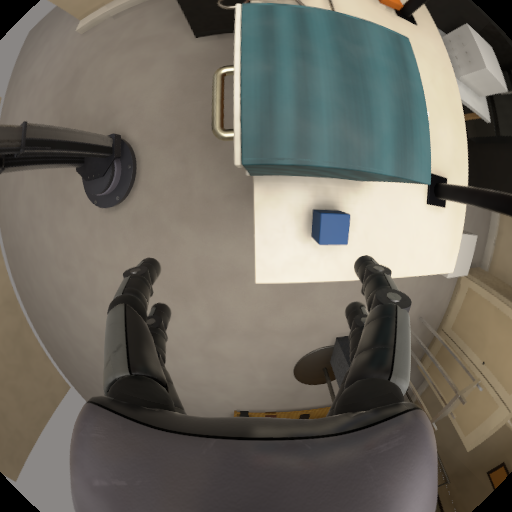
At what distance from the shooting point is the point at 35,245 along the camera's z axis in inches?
46.60

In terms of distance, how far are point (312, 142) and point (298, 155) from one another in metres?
0.017

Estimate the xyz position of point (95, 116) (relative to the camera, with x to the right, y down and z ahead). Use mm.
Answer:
(-1134, -985, 852)

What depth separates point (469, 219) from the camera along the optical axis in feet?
3.421

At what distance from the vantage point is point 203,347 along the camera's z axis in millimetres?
1455

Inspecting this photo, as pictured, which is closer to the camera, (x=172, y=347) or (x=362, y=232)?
(x=362, y=232)

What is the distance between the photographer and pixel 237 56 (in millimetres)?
116

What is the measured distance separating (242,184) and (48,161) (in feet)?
3.658

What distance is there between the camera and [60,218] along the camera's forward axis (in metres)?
1.100

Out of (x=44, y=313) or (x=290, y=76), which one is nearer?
(x=290, y=76)

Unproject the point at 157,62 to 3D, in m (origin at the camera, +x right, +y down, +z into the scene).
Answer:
(-0.633, -1.244, 0.752)

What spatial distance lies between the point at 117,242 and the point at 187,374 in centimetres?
132.1

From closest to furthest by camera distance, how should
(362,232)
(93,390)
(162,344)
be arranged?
1. (162,344)
2. (362,232)
3. (93,390)

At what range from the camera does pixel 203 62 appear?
77.9cm

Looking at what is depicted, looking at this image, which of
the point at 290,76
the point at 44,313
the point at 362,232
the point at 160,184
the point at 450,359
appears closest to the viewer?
the point at 290,76

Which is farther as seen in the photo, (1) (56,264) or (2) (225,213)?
(1) (56,264)

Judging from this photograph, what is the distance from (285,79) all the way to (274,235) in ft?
0.820

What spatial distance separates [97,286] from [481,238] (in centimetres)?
360.3

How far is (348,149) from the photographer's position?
0.145 meters

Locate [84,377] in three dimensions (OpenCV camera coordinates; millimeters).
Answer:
(-2661, 1885, 1904)

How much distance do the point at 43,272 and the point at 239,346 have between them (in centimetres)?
221.2

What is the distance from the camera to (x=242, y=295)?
1280 mm

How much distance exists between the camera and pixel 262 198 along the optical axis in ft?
1.066
